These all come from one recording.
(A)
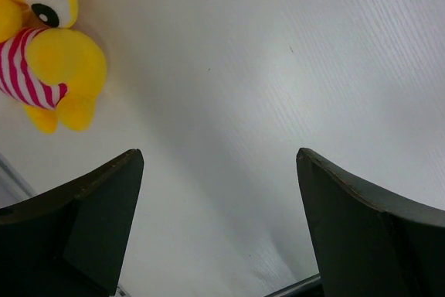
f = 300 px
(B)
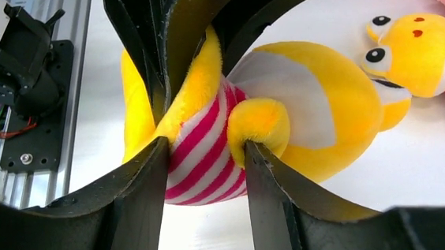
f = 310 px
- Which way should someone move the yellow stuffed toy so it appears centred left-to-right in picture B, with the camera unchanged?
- left
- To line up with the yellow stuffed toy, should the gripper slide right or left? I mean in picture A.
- left
